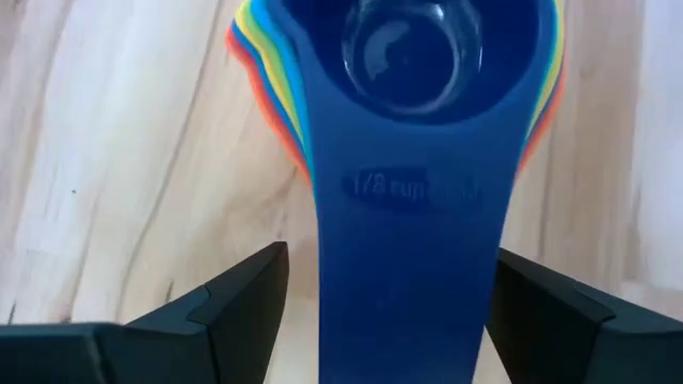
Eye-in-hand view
* **closest to end effector among the stacked handles near (400, 266) and the dark blue cup near (400, 64):** the stacked handles
